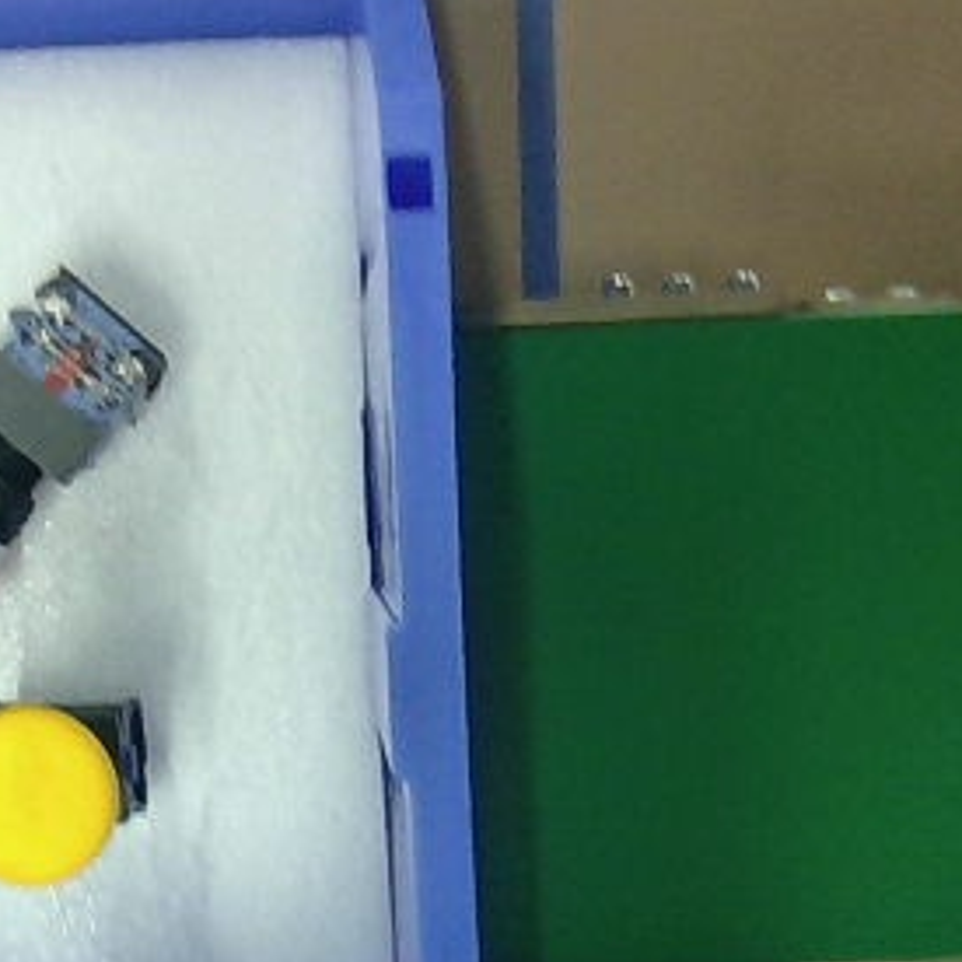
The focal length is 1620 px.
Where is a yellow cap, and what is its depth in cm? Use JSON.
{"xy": [33, 788], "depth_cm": 34.6}
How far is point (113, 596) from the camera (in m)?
0.42
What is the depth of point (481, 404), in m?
0.37
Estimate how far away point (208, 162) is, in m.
0.41
